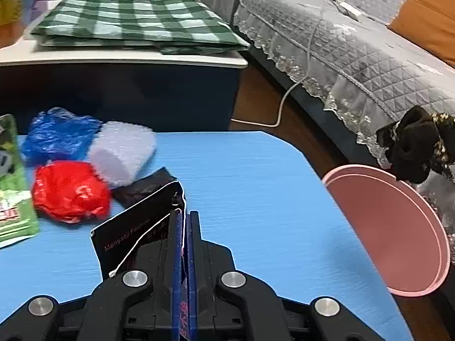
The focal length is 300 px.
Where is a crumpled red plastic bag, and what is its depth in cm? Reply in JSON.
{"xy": [70, 190], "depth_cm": 25.3}
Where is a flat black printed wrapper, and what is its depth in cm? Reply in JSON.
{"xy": [136, 227], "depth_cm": 12.2}
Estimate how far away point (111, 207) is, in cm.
28.0
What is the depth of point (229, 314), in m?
0.069
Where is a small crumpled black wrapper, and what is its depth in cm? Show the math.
Position in the image: (143, 185)
Edge pixels: (116, 201), (170, 173)
Apparent size = sqrt((170 - 116)^2 + (201 - 173)^2) = 61 px
Actual size: about 5.9 cm
Depth = focal length * actual size / apparent size = 300 * 5.9 / 61 = 29.0 cm
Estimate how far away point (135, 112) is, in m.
0.359
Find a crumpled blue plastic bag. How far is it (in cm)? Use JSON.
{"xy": [60, 134], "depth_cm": 30.3}
